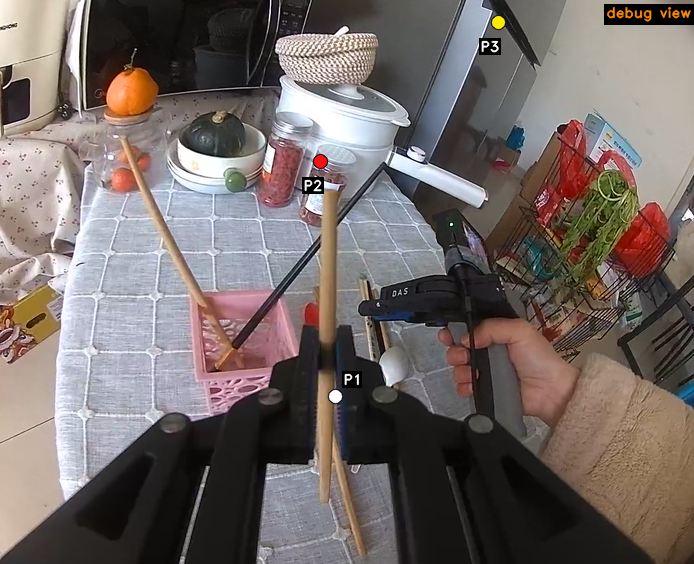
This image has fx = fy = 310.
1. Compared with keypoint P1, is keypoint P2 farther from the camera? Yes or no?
yes
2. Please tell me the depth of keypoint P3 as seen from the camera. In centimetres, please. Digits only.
44
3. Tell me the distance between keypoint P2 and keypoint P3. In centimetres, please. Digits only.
54
